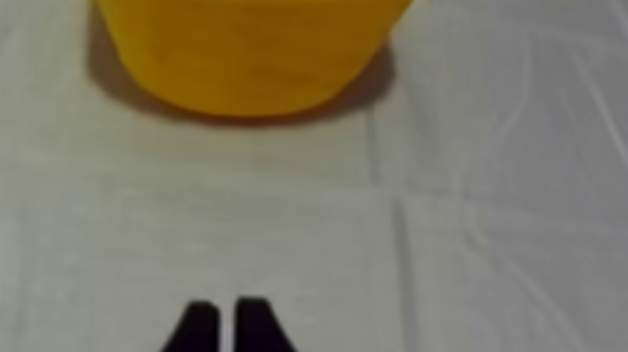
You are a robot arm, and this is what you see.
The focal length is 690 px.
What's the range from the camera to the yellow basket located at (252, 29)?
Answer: 0.298m
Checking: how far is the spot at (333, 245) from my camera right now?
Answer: 0.333m
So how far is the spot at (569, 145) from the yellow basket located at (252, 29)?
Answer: 0.230m
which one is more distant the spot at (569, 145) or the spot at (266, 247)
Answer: the spot at (569, 145)
